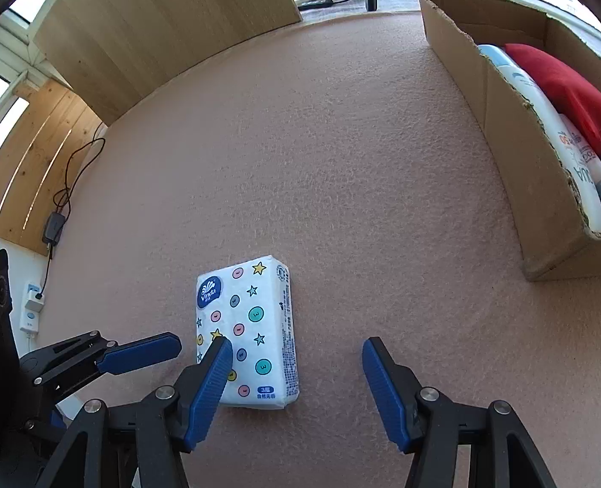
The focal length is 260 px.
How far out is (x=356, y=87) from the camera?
0.19 meters

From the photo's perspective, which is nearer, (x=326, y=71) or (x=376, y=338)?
(x=376, y=338)

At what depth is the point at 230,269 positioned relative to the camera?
136mm

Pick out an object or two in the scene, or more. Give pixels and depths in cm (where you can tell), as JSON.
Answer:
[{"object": "white Vinda tissue pack", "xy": [247, 331], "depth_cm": 11.7}, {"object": "white bottle", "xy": [568, 156]}, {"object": "open cardboard box", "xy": [508, 139]}, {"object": "red cloth", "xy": [568, 89]}, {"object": "adapter", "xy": [54, 227]}]

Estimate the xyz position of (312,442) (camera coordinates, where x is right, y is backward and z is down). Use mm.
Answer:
(7, -107, 102)

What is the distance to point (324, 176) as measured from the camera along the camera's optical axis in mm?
166

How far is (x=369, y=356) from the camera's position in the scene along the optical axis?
0.324ft

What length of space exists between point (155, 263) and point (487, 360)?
0.803 feet

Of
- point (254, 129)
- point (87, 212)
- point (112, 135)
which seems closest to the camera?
point (254, 129)

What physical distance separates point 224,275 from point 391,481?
142 mm

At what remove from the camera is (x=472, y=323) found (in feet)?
0.34

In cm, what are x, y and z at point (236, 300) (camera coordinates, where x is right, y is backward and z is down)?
(-3.2, -12.6, 2.8)

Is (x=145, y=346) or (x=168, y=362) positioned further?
(x=168, y=362)

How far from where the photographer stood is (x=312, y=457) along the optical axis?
0.340 ft

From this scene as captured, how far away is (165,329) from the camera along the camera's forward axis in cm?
17.2

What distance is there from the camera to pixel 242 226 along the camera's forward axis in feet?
0.58

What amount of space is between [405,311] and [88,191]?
539 millimetres

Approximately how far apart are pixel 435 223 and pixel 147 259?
0.743 feet
